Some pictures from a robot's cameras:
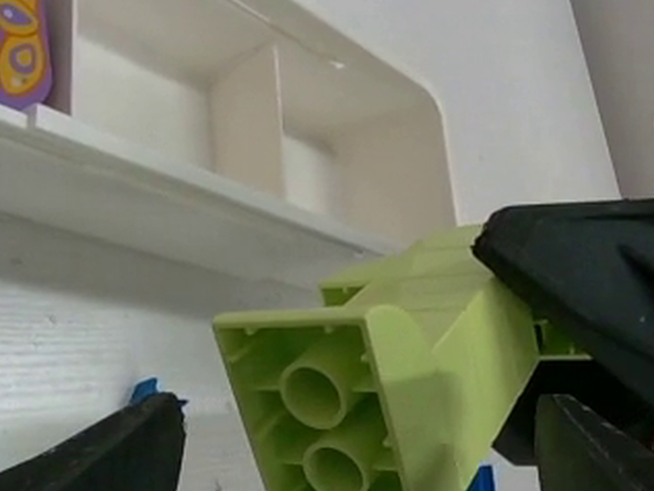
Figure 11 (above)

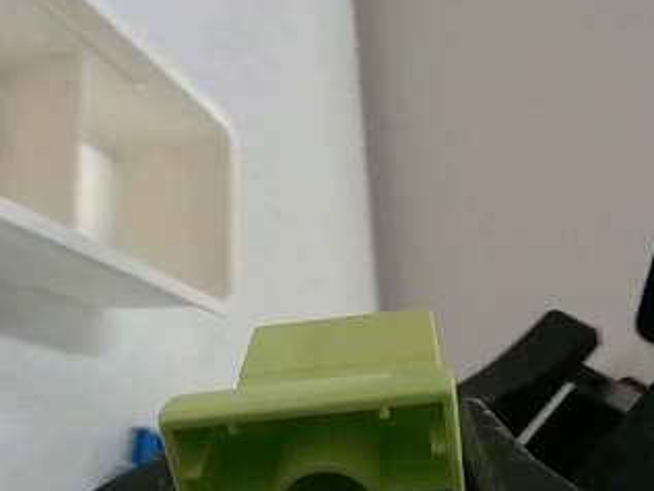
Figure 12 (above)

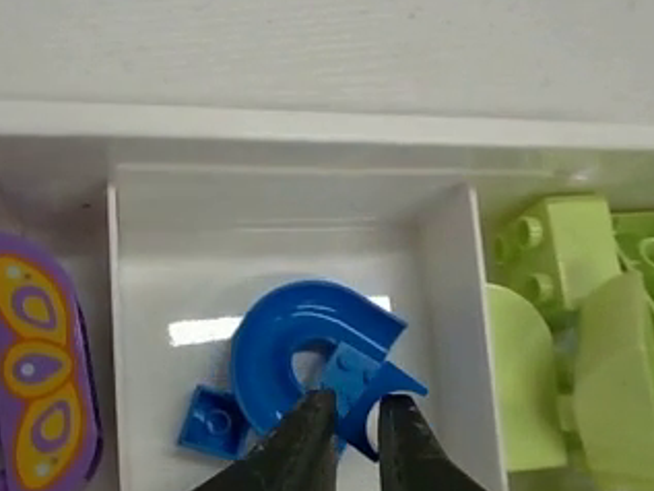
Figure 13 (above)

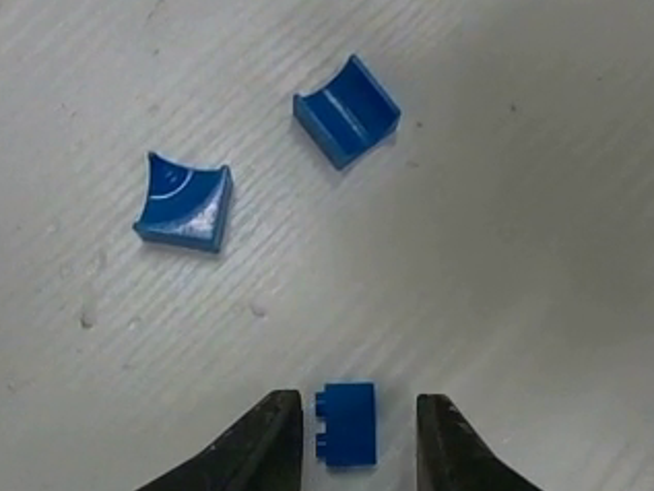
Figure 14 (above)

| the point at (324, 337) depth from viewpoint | 163 mm |
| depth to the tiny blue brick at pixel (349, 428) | 153 mm |
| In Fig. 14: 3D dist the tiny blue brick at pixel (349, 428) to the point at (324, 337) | 20 mm |
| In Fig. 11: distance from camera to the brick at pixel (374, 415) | 145 mm |
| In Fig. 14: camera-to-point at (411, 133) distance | 174 mm |
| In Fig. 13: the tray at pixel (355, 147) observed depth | 179 mm |
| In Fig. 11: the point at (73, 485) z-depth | 99 mm |
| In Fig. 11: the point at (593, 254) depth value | 177 mm |
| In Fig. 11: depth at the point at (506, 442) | 244 mm |
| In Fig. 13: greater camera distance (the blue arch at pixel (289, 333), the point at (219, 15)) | the point at (219, 15) |
